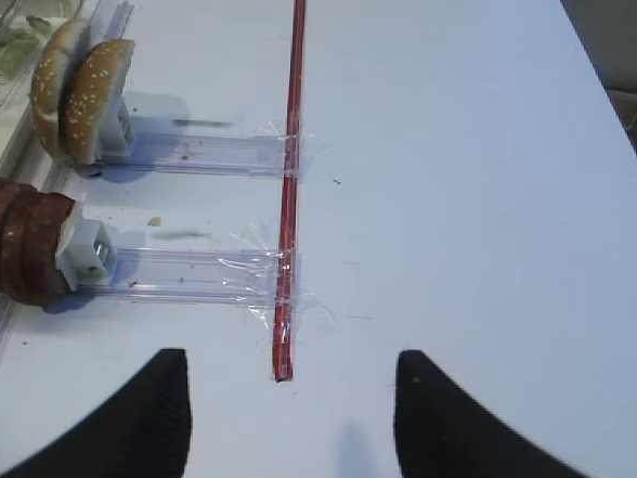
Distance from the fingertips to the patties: 21.7 cm.
